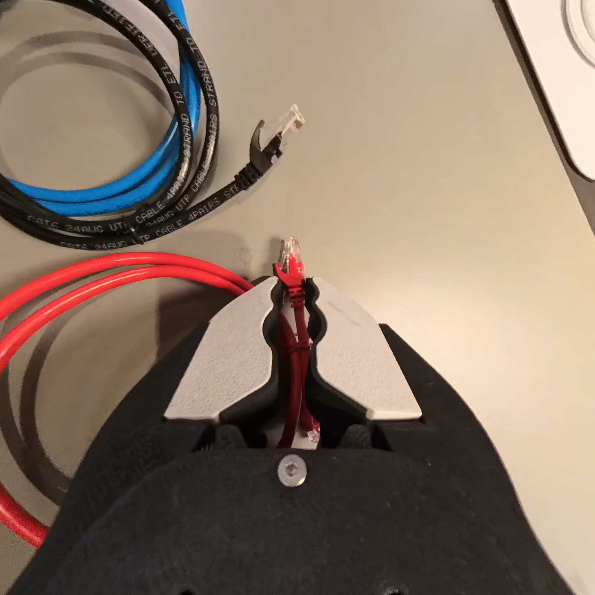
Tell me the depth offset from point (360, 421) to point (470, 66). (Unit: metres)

0.117 m

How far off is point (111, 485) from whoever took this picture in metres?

0.051 m

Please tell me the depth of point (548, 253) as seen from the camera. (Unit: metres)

0.186 m

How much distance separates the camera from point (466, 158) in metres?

0.177 m

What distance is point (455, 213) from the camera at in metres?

0.173 m

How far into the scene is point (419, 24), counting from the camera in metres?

0.174 m

